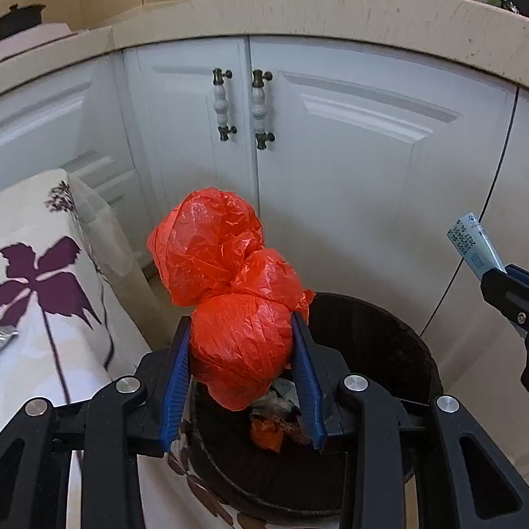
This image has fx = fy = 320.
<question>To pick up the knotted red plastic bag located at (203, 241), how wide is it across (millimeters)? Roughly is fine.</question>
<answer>around 35 mm</answer>
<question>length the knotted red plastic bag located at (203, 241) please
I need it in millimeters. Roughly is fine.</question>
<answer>around 52 mm</answer>
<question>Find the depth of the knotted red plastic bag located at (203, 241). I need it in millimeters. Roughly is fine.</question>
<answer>around 119 mm</answer>
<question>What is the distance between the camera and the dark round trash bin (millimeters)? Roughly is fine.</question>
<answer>around 288 mm</answer>
